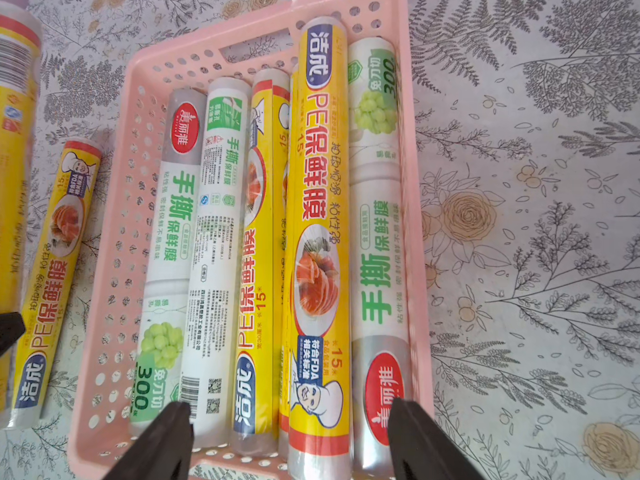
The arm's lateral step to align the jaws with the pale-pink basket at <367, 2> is 6 centimeters right.
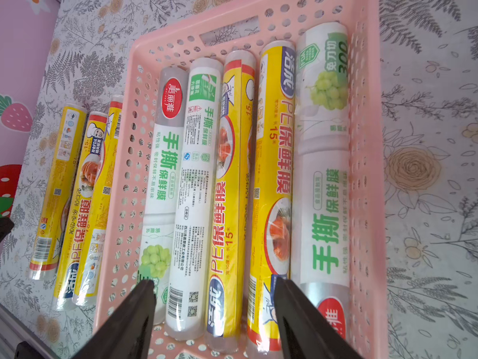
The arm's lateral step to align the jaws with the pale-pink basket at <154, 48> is 7 centimeters left.
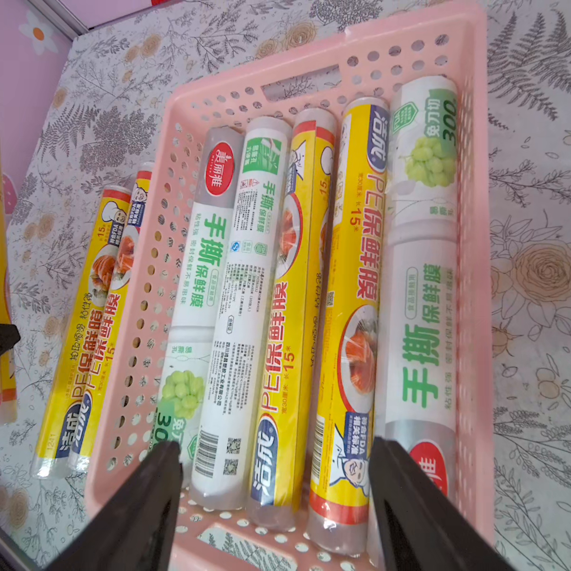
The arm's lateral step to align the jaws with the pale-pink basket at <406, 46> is 9 centimeters right.
